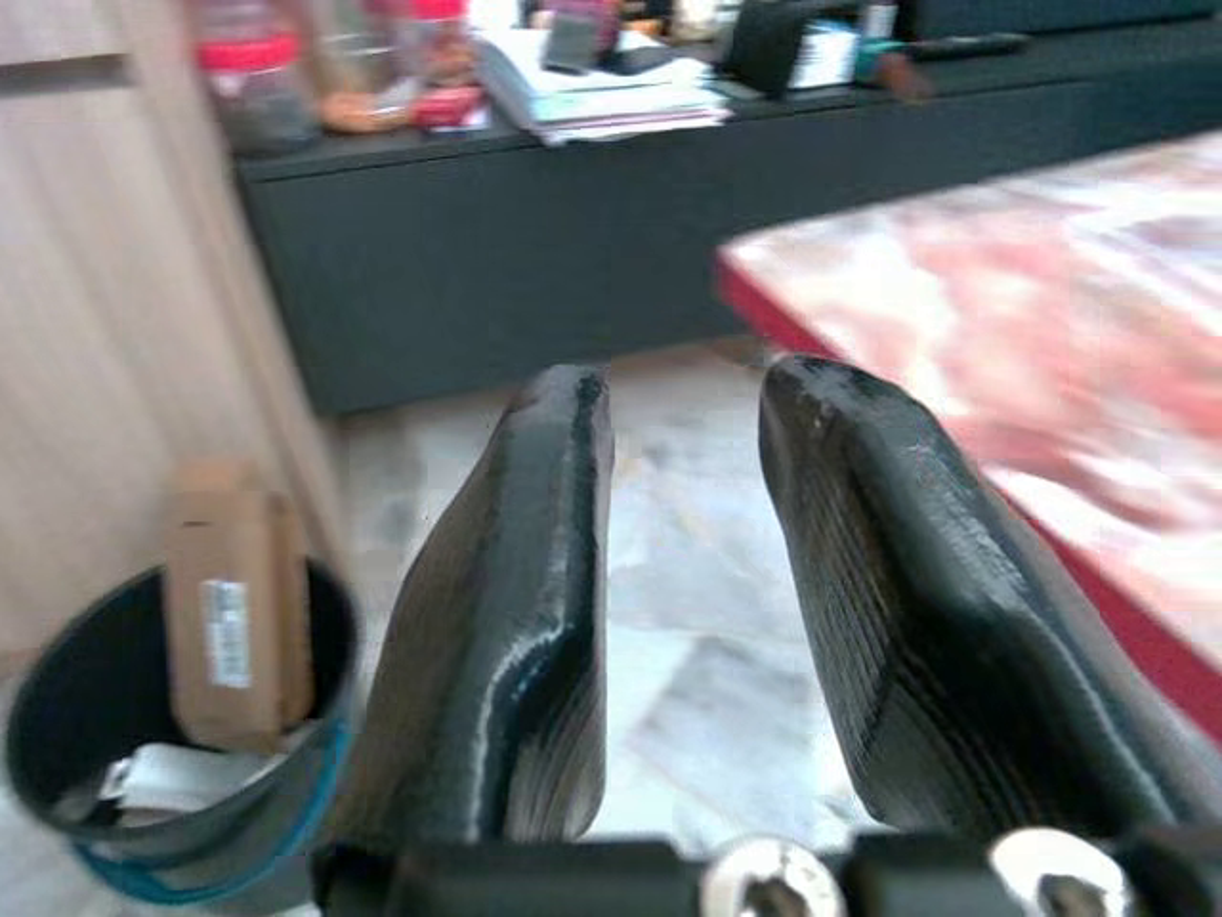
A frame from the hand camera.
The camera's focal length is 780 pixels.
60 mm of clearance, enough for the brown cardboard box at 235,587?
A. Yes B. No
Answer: B
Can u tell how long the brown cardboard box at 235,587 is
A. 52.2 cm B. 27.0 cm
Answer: B
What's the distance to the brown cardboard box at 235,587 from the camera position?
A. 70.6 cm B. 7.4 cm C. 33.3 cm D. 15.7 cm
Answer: A
